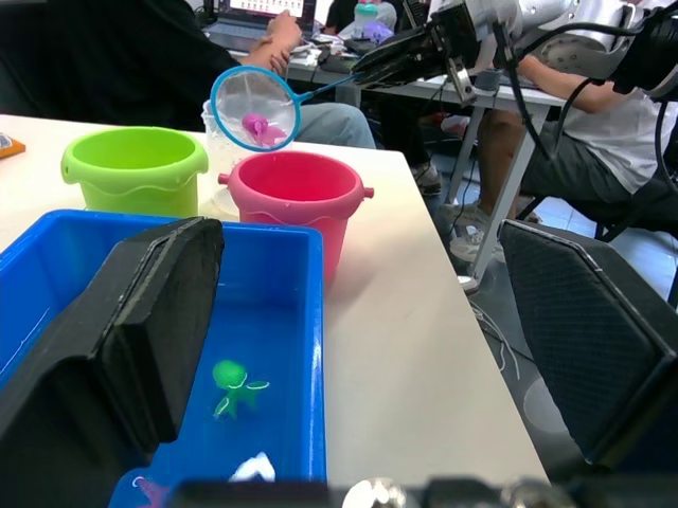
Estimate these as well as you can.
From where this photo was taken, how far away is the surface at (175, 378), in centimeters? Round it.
7cm
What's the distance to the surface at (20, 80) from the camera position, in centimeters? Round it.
77cm
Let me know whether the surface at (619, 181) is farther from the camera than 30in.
yes
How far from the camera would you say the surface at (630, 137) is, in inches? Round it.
48in
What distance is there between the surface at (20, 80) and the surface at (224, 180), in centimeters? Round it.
69cm
